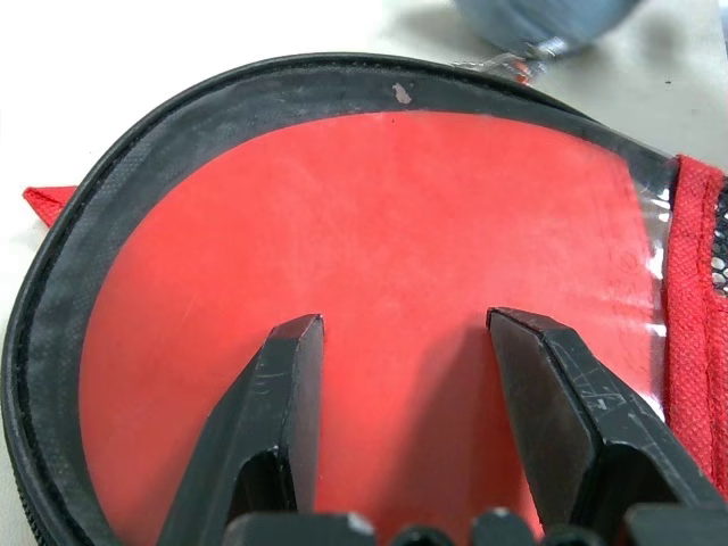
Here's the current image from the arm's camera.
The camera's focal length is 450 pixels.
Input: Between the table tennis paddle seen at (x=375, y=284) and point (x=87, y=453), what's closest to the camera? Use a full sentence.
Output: The nearer to the camera, of the table tennis paddle seen at (x=375, y=284) and point (x=87, y=453), is point (x=87, y=453).
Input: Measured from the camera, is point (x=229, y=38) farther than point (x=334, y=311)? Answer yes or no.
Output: yes
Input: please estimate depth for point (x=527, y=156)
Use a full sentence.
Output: The depth of point (x=527, y=156) is 13.9 cm.
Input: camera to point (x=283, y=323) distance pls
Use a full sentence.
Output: In this image, the depth of point (x=283, y=323) is roughly 10.0 cm.
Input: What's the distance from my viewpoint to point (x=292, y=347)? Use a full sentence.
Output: The distance between the lens and point (x=292, y=347) is 8.3 cm.
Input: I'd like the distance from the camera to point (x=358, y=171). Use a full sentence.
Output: From where the picture was taken, point (x=358, y=171) is about 13.3 cm away.
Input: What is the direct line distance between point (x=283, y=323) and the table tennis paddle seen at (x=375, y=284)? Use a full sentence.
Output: Taking depth into account, point (x=283, y=323) and the table tennis paddle seen at (x=375, y=284) are 2.7 cm apart.
